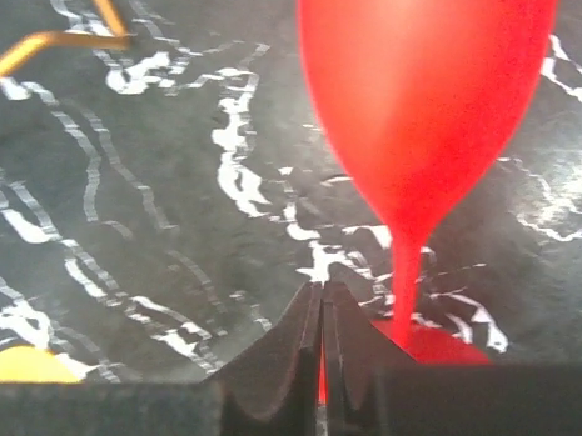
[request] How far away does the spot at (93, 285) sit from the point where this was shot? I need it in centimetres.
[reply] ~29.0 centimeters
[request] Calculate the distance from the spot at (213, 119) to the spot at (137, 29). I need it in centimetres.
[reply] ~5.3 centimeters
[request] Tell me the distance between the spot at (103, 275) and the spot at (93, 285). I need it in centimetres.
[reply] ~0.9 centimeters
